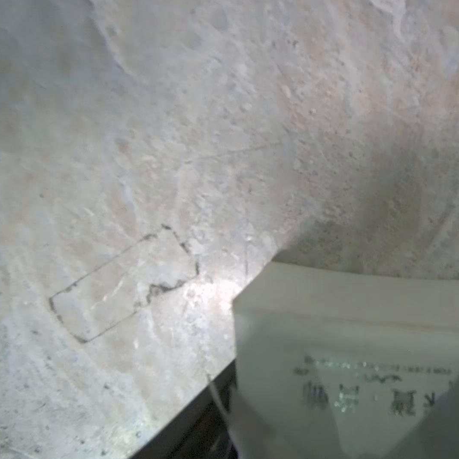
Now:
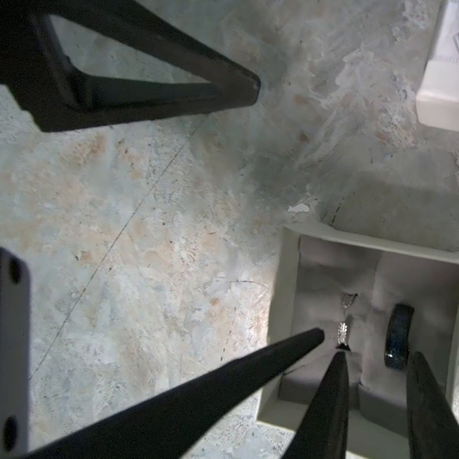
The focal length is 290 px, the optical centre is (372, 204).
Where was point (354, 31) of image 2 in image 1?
out of view
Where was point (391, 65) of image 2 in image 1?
out of view
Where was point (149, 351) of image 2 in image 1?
out of view
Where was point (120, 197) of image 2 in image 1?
out of view
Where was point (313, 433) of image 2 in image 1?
on the gripper
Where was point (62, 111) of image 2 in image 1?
moved
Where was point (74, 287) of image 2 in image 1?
out of view
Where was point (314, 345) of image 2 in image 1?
moved
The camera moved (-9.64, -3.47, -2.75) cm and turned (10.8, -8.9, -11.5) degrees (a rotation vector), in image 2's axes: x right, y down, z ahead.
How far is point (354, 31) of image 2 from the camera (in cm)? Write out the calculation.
Match in image 1: out of view, so can't triangulate
Depth ≈ 14.4 cm
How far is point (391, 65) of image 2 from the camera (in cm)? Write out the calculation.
Match in image 1: out of view, so can't triangulate
Depth ≈ 14.0 cm
